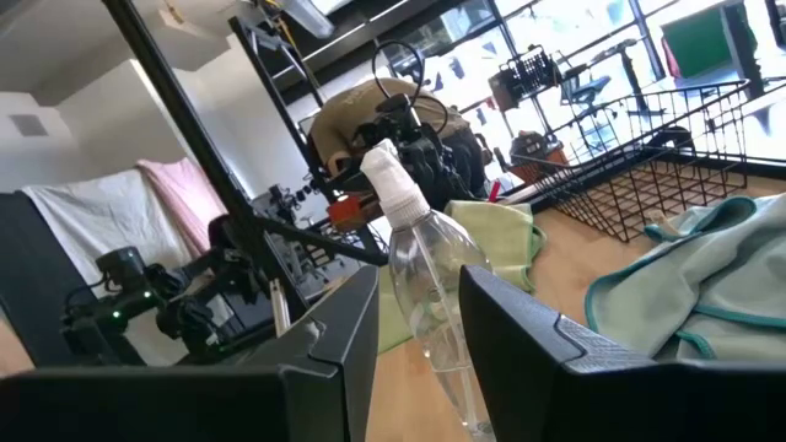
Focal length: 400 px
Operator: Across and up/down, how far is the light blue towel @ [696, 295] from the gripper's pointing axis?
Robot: Right 237 mm / down 116 mm
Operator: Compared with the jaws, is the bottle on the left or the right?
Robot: Right
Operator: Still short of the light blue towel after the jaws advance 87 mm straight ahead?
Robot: Yes
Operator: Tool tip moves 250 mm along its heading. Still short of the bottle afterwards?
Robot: No
